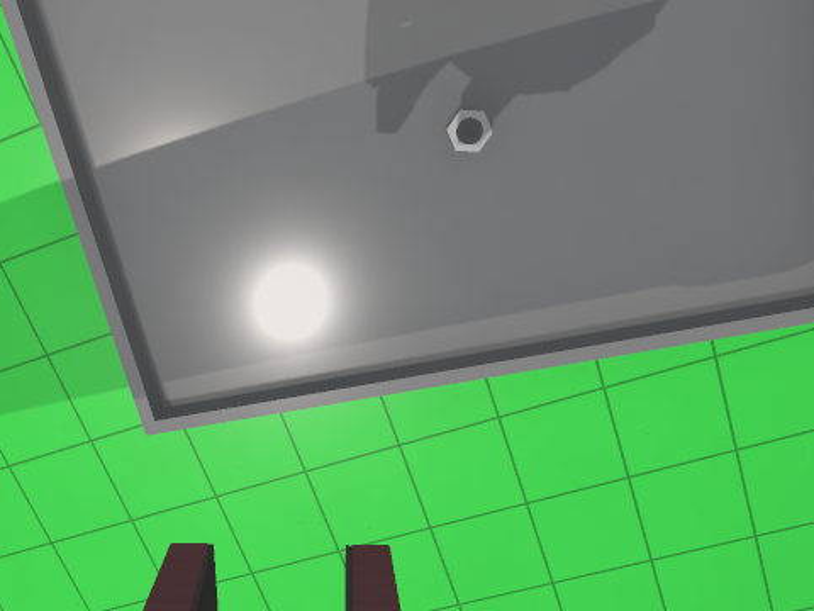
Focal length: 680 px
[request] Does the end effector have to travel left to line up with the nut?
[reply] no
[request] Figure out whether the tray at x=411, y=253 lies left or right of the hand.
[reply] Confirmed: right.
[request] State the gripper-frame displacement from the fingertips to pixel x=716, y=270.
[reply] It needs 17 cm to the right, 0 cm up and 18 cm forward.
[request] Pixel x=516, y=80, left or right of the fingertips, and how much?
[reply] About 8 cm to the right, I think.
